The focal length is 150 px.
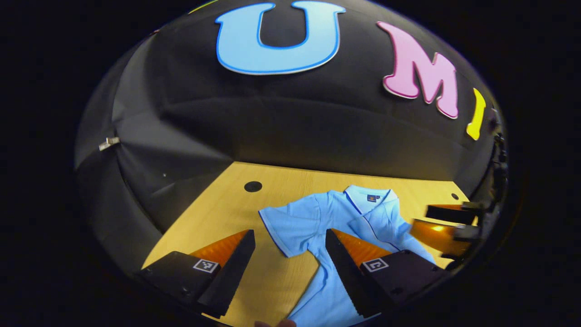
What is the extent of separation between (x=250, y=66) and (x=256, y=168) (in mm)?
376

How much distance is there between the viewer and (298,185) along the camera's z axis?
44.3 cm

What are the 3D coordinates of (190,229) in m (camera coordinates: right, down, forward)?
(-0.239, 0.176, 0.260)

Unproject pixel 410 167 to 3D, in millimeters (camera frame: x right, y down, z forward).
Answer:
(446, 7, 402)

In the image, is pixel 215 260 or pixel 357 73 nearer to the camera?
pixel 215 260

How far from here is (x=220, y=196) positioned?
1.243 feet

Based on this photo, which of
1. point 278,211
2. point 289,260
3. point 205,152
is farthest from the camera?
point 205,152

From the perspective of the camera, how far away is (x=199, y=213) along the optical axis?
0.311m

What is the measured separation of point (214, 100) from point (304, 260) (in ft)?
1.542

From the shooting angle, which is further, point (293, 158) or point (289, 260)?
point (293, 158)

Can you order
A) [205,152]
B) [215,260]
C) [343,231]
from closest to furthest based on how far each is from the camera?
1. [215,260]
2. [343,231]
3. [205,152]

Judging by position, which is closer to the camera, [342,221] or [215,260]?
[215,260]

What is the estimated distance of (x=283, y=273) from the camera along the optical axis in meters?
0.193

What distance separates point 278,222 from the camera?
30.2 cm

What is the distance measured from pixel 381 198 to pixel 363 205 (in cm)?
7.5

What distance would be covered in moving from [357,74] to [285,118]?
8.77 inches

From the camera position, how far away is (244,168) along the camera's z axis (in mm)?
506

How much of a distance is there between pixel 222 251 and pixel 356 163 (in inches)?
17.61

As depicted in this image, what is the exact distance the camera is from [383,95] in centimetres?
25.7

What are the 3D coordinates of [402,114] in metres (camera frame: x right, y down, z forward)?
(0.297, -0.154, 0.274)

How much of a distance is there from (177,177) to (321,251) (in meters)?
0.523

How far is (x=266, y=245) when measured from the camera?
254 mm

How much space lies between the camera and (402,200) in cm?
34.4
